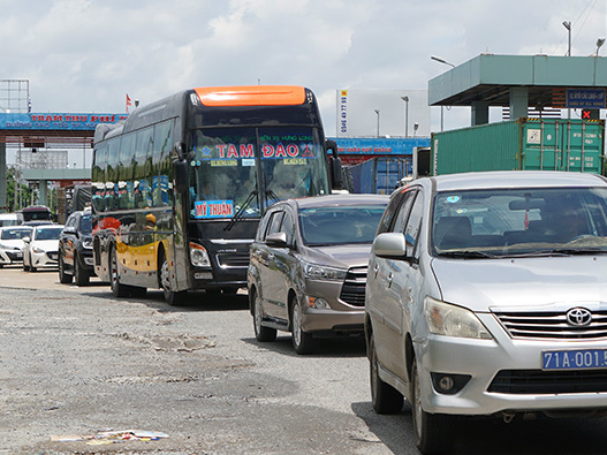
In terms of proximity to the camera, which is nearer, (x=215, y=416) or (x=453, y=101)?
(x=215, y=416)

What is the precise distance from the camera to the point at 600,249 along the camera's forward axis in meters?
7.77

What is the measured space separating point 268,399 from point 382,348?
1.74m

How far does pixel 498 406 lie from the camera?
6874mm

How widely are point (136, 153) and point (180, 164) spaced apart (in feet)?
14.4

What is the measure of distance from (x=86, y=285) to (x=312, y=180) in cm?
1240

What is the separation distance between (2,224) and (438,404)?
58.5 metres

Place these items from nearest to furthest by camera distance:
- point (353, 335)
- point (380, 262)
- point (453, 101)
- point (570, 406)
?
1. point (570, 406)
2. point (380, 262)
3. point (353, 335)
4. point (453, 101)

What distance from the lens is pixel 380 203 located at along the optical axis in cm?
1509

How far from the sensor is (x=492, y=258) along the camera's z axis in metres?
7.60

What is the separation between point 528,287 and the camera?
7.00 metres

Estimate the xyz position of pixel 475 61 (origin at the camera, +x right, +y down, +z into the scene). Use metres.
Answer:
(6.39, -6.17, 46.64)

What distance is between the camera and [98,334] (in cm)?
1659

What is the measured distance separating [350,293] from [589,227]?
525cm

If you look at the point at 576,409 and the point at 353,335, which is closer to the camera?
the point at 576,409

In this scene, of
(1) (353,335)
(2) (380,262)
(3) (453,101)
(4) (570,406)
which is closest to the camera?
(4) (570,406)

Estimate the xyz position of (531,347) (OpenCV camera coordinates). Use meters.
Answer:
(1.23, 0.65, 6.80)

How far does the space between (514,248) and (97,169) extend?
21645mm

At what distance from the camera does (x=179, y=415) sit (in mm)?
9278

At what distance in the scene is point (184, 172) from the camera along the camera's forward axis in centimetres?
2003

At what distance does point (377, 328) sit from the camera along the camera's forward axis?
885cm

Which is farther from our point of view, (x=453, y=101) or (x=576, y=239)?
(x=453, y=101)

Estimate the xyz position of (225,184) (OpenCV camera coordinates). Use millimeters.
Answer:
(-1274, -693, 20370)
